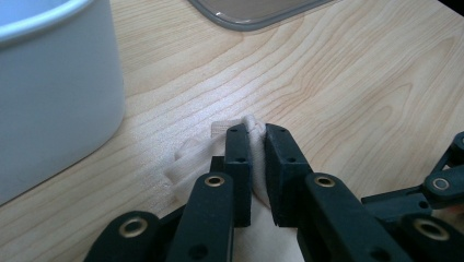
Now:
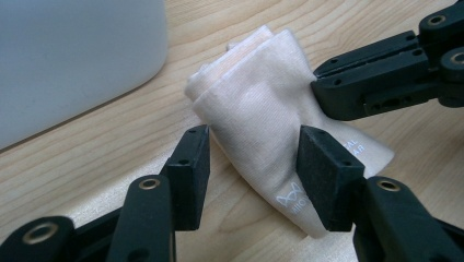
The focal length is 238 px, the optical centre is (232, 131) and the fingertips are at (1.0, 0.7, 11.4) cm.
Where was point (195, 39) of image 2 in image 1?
[155, 87]
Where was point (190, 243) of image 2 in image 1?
out of view
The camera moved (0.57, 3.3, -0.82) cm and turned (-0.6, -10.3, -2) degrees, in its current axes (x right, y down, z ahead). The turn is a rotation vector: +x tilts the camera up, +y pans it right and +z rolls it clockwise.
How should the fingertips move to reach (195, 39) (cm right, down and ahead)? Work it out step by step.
Match in image 1: (155, 87)
Lens distortion: small
Without the rotation = (155, 87) rotated by (0.6, 10.3, 2) degrees = (202, 84)
Disparity in y = 84 − 39 = 45 px
Pixels from centre = 84 − 131 = -47 px
Depth = (focal length × move down − pixels from centre × move ahead) / disparity = (238 × 3.3 − (-47) × (-0.82)) / 45 = (785.4 − 38.54) / 45 = 746.86 / 45 = 16.6 cm
Right of the camera = (x − centre x) × depth / focal length = (195 − 232) × 16.6 / 238 = -2.6 cm
Down from the camera = (y − centre y) × depth / focal length = (39 − 131) × 16.6 / 238 = -6.4 cm
Offset = (right, down, depth) − fingertips = (-2.6, -6.4, 16.6) − (1.0, 0.7, 11.4) = (-3.6, -7.1, 5.2) cm
Is that point where the fingertips would close? no
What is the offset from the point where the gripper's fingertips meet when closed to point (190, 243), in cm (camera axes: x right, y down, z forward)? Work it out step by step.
Match in image 1: out of view, so can't triangulate
Estimated depth ≈ 10.2 cm
Right of the camera = (x − centre x) × depth / focal length = (190 − 232) × 10.2 / 238 = -1.8 cm
Down from the camera = (y − centre y) × depth / focal length = (243 − 131) × 10.2 / 238 = 4.8 cm
Offset = (right, down, depth) − fingertips = (-1.8, 4.8, 10.2) − (1.0, 0.7, 11.4) = (-2.8, 4.1, -1.2) cm
Is that point where the fingertips would close? no
